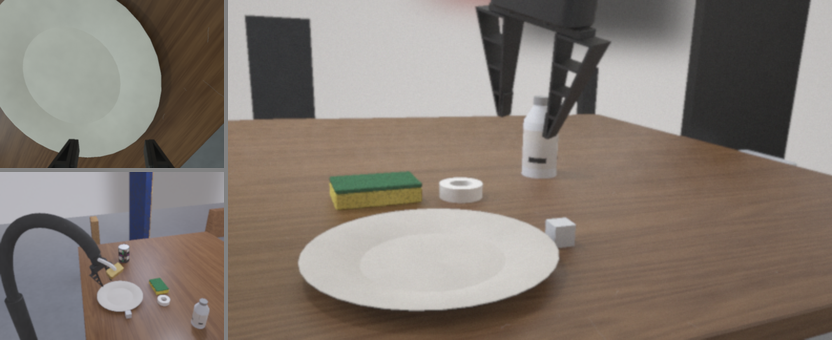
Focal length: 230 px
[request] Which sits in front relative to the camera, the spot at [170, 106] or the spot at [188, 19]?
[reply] The spot at [188, 19] is in front.
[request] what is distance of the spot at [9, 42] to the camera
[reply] Looks like 0.293 metres.
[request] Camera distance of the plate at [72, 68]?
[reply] Looks like 0.294 metres.
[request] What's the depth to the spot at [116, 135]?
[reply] The depth is 0.309 metres.
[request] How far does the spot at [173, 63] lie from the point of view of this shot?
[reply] The spot at [173, 63] sits about 0.265 metres away.
